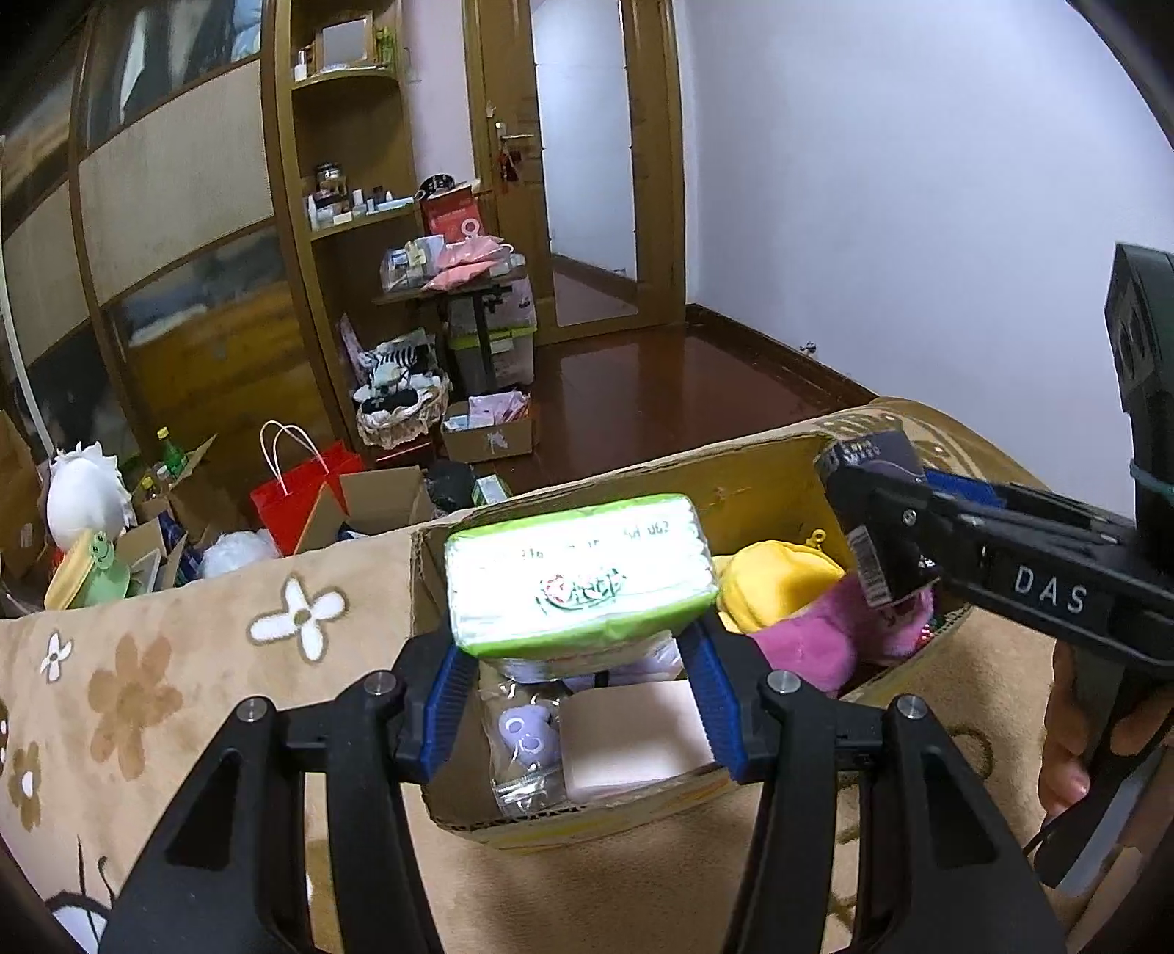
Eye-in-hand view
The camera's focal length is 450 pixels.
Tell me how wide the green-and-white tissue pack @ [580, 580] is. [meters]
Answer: The green-and-white tissue pack @ [580, 580]: about 0.03 m.
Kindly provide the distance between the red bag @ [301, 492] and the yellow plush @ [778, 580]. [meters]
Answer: Roughly 0.76 m.
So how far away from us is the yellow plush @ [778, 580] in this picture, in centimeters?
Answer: 23 cm from the camera.
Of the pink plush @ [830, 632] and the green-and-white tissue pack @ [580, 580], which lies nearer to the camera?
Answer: The green-and-white tissue pack is closest.
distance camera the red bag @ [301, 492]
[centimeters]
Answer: It's 69 cm away.
